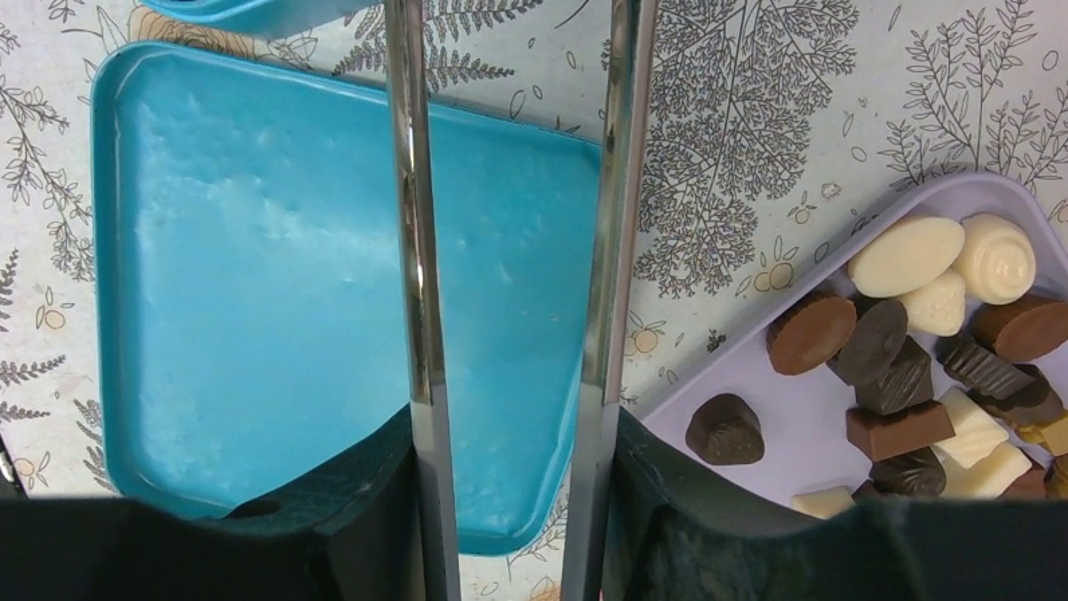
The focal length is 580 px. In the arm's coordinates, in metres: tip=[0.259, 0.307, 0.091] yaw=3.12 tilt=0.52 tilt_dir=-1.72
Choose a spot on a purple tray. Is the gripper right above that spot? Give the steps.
Purple tray: at (815, 462)
Spot straight below the gripper: (502, 301)
Error right in the picture ≈ 0.142 m
Error up in the picture ≈ -0.082 m
Picture right, in the arm's axes = (cos(yaw), sin(yaw)) = (cos(3.12), sin(3.12)) = (-1.000, 0.022)
Picture up, in the arm's axes = (-sin(yaw), cos(yaw)) = (-0.022, -1.000)
Move = error right * picture right + error up * picture up = 0.142 * (-1.000, 0.022) + (-0.082) * (-0.022, -1.000) = (-0.140, 0.085) m
New position = tip + move = (0.259, 0.307) + (-0.140, 0.085) = (0.119, 0.392) m
Length of the move = sqrt((-0.140)^2 + 0.085^2) = 0.164 m
Lined up (within 0.02 m)? 0.164 >= 0.02, so no
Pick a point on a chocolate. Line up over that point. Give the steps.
Chocolate: at (723, 432)
Spot straight below the gripper: (502, 301)
Error right in the picture ≈ 0.089 m
Error up in the picture ≈ -0.054 m
Picture right, in the arm's axes = (cos(yaw), sin(yaw)) = (cos(3.12), sin(3.12)) = (-1.000, 0.022)
Picture up, in the arm's axes = (-sin(yaw), cos(yaw)) = (-0.022, -1.000)
Move = error right * picture right + error up * picture up = 0.089 * (-1.000, 0.022) + (-0.054) * (-0.022, -1.000) = (-0.088, 0.056) m
New position = tip + move = (0.259, 0.307) + (-0.088, 0.056) = (0.171, 0.363) m
Length of the move = sqrt((-0.088)^2 + 0.056^2) = 0.104 m
Already lined up (within 0.02 m)? 0.104 >= 0.02, so no
